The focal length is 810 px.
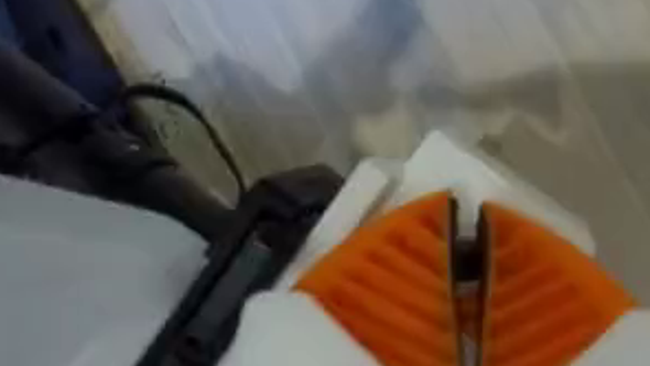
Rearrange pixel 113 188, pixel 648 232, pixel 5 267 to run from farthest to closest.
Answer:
pixel 648 232
pixel 113 188
pixel 5 267

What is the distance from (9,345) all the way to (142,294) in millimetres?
29

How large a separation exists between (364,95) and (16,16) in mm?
177

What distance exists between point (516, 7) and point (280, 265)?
22.0 cm

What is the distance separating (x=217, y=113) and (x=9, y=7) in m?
0.114

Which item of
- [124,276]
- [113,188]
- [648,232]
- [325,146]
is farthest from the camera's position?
[325,146]

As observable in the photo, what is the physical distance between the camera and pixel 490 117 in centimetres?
37.5

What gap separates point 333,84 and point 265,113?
37 mm

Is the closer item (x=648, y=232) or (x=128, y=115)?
(x=648, y=232)

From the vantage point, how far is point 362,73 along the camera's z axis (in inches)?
15.38

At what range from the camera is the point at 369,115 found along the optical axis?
392mm

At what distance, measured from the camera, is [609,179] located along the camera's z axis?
361mm

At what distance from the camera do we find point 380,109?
390 millimetres

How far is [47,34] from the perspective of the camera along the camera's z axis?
0.425 meters

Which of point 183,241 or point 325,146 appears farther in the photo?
point 325,146

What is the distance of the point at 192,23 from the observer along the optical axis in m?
0.413

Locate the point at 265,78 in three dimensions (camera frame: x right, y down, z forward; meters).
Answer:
(-0.028, -0.051, 0.405)

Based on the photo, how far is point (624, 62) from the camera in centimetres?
35.4

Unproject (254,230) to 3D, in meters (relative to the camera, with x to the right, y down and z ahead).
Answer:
(-0.016, 0.011, 0.196)

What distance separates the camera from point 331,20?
39.3 cm

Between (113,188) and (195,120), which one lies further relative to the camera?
(195,120)

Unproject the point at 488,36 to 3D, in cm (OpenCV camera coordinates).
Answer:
(7.6, -6.9, 37.1)
